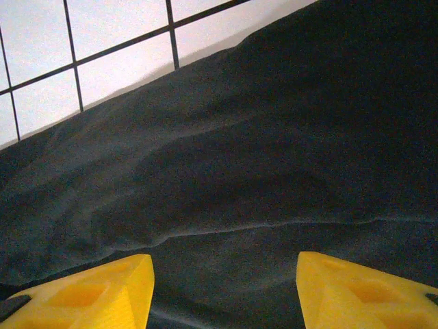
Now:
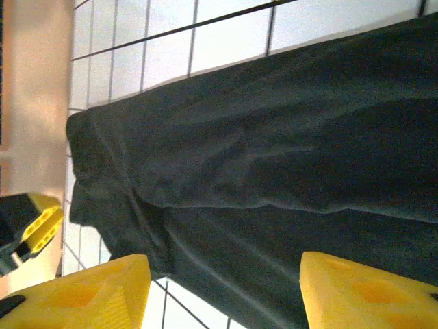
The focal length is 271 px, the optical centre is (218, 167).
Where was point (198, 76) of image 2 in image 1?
[26, 139]
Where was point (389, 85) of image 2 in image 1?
[163, 129]
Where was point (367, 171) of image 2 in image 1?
[177, 199]
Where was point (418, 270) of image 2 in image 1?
[231, 270]
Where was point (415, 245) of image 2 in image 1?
[223, 250]
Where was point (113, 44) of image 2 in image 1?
out of view
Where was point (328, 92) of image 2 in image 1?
[125, 141]
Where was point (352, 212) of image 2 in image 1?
[178, 237]
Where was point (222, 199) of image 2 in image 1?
[79, 257]
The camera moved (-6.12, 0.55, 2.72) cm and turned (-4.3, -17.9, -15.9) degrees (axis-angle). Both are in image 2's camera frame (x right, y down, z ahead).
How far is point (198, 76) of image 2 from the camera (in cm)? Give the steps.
Match in image 1: (26, 139)
Lens distortion: small
With the camera's turn undone = (26, 139) rotated by (4.3, 17.9, 15.9) degrees = (145, 89)
Parallax in x = 145 - 198 = -53 px
Pixels from centre = 145 - 218 = -73 px
Depth = (focal length * move right - pixels from centre * move ahead) / parallax = (271 * (-6.12) - (-73) * 2.72) / (-53) = (-1658.52 - (-198.56)) / (-53) = -1459.96 / (-53) = 27.5 cm
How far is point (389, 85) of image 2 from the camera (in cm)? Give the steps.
Match in image 1: (163, 129)
Lens distortion: small
With the camera's turn undone = (163, 129) rotated by (4.3, 17.9, 15.9) degrees = (263, 106)
Parallax in x = 263 - 389 = -126 px
Pixels from centre = 263 - 218 = 45 px
Depth = (focal length * move right - pixels from centre * move ahead) / parallax = (271 * (-6.12) - 45 * 2.72) / (-126) = (-1658.52 - 122.4) / (-126) = -1780.92 / (-126) = 14.1 cm
